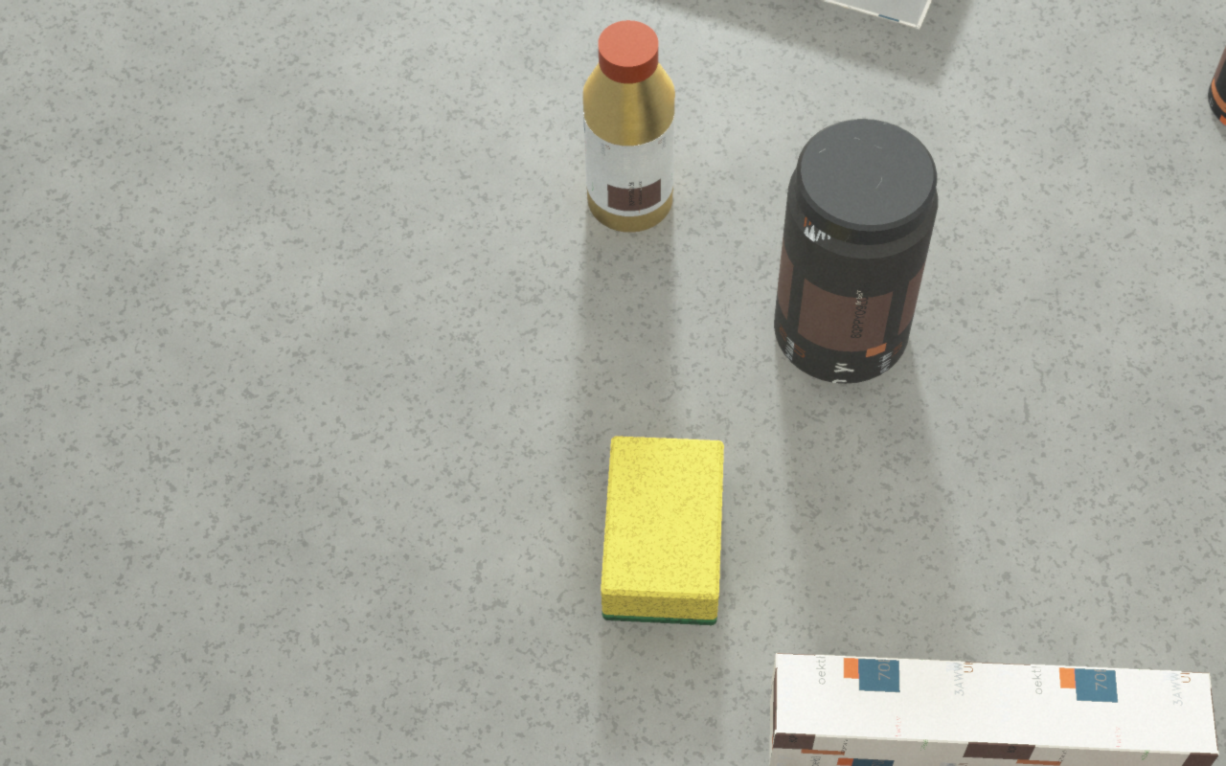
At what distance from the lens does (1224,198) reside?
1.037 meters

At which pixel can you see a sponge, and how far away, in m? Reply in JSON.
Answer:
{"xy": [663, 530], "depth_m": 0.902}

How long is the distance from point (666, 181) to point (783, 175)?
3.08 inches

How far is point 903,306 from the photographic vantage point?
92.8cm

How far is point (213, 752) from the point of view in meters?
0.883

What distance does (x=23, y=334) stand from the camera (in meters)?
1.004

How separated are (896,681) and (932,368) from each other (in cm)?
20.0

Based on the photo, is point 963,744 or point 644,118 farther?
point 644,118

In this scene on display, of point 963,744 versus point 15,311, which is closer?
point 963,744

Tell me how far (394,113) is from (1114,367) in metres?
0.422

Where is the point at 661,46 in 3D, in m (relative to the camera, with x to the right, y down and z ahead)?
(0.028, -0.196, 1.099)

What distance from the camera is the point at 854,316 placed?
36.17 inches

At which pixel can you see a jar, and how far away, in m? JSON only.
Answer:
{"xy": [854, 249], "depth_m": 0.876}

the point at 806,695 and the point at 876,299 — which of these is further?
the point at 876,299

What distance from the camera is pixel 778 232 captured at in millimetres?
1030

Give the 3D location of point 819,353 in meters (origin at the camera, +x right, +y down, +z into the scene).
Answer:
(0.104, -0.015, 0.955)

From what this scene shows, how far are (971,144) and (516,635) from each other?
0.385 m

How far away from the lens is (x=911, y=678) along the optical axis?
2.785ft

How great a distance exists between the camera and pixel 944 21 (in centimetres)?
110.6
